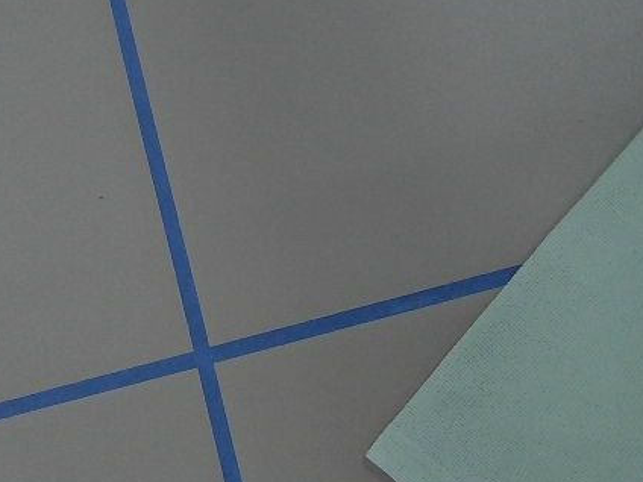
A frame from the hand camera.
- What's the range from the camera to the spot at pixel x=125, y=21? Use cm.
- 45.8cm.
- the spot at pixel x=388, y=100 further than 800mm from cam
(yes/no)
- No.
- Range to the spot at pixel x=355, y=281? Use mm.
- 424mm.
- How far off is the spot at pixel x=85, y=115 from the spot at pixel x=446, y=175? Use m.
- 0.230m.
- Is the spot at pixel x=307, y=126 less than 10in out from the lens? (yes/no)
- No.
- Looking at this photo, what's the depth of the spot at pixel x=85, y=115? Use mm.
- 445mm.
